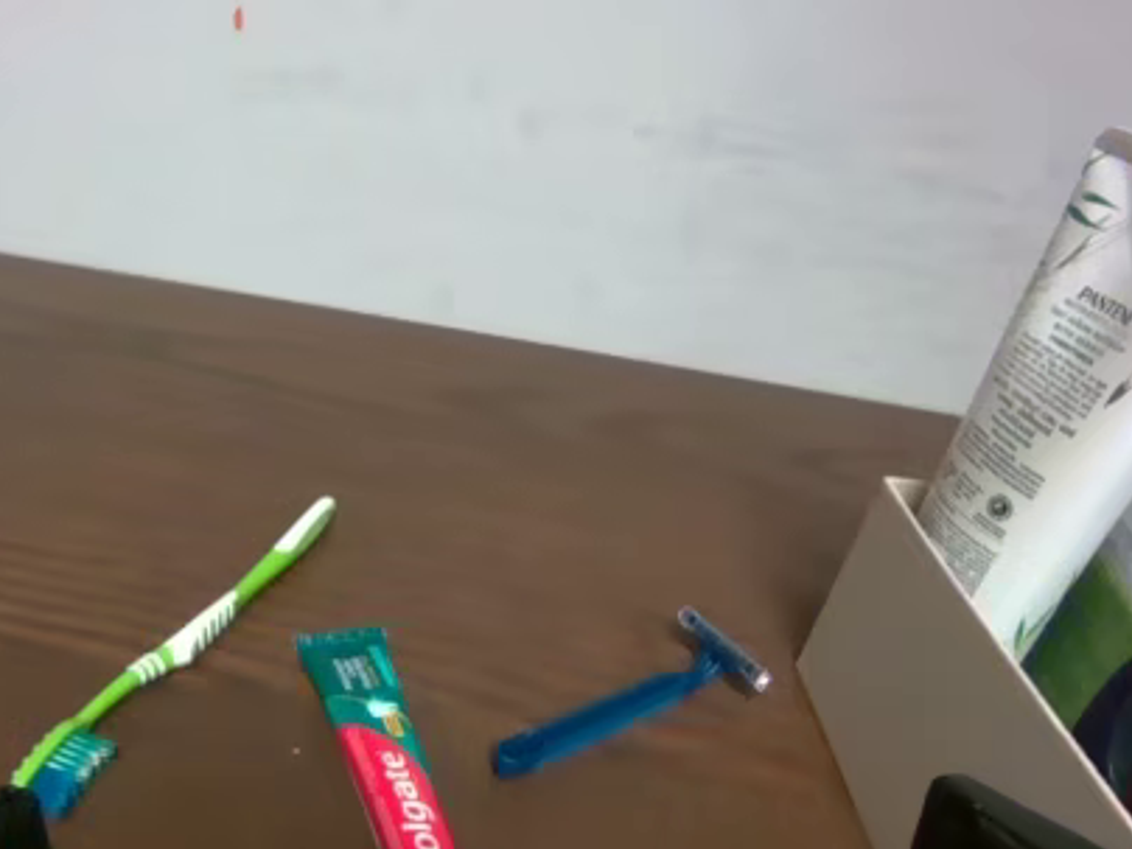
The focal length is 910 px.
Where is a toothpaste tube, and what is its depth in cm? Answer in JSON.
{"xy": [346, 657], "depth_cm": 32.4}
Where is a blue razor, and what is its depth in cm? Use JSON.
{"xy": [601, 718], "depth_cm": 32.4}
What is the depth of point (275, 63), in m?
0.523
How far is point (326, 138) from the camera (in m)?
0.545
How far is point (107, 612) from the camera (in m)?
0.344
